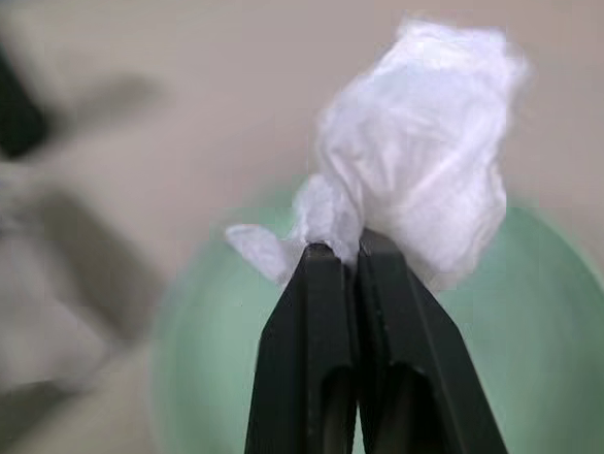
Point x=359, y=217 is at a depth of 90 millimetres.
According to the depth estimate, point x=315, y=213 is 92 millimetres from the camera.
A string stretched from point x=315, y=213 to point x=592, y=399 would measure 135 millimetres.
